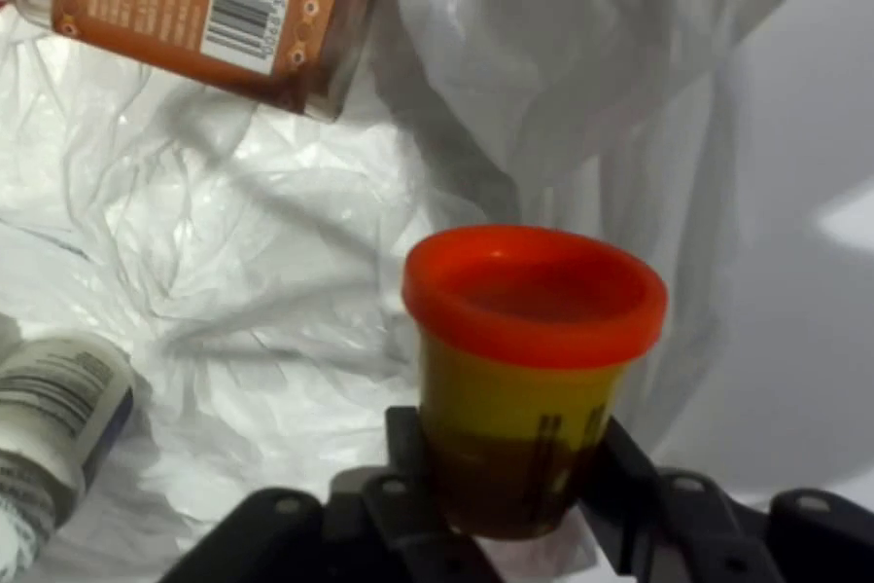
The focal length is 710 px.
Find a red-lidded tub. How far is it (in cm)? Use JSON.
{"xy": [534, 375], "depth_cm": 11.9}
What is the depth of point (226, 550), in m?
0.107
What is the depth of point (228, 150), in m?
0.227
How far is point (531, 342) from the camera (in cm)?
11.6
